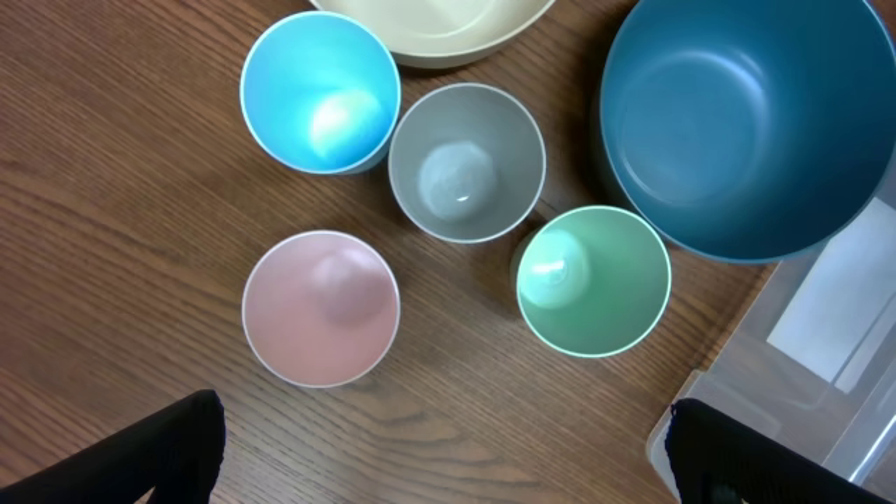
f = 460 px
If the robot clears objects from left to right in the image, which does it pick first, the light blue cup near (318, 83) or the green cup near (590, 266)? The light blue cup.
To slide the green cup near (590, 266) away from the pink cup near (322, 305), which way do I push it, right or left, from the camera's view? Right.
